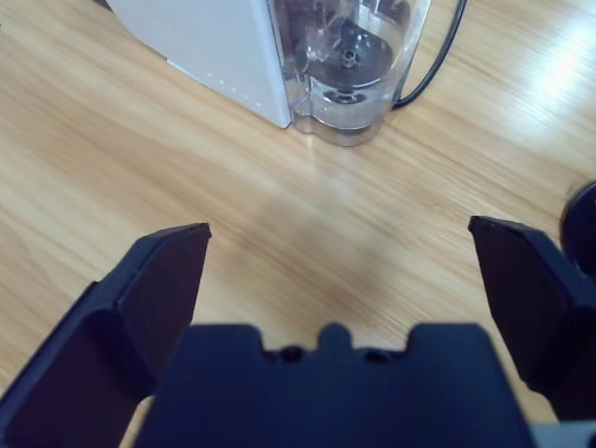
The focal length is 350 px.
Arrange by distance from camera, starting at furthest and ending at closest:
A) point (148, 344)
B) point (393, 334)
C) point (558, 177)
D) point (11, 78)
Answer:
1. point (11, 78)
2. point (558, 177)
3. point (393, 334)
4. point (148, 344)

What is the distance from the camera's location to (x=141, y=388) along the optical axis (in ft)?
0.282

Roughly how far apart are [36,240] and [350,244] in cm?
24.5

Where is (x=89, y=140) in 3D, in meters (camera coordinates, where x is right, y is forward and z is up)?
(-0.173, 0.315, 0.069)

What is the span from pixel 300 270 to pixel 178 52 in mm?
203

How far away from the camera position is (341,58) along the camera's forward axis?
20.2cm

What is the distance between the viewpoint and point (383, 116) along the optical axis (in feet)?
0.915

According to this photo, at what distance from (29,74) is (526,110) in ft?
1.446

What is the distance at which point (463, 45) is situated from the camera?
31.4 cm

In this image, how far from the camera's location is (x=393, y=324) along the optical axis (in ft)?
0.822

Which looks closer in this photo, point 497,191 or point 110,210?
point 497,191

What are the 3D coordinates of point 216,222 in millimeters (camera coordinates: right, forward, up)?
(-64, 285, 1)

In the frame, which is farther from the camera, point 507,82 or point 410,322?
point 507,82

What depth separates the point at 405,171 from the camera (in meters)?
0.284

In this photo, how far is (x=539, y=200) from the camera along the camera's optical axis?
0.267 meters

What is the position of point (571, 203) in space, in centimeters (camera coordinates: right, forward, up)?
(21.5, 25.8, 1.7)

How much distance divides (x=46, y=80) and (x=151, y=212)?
0.541 ft

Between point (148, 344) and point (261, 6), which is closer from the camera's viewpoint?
point (148, 344)

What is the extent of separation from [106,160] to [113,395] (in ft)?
0.891

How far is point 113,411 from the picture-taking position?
0.079 m

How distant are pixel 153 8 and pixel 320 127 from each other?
5.54 inches

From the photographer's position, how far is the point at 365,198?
280mm

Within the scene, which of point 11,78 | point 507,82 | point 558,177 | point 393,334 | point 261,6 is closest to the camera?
point 261,6
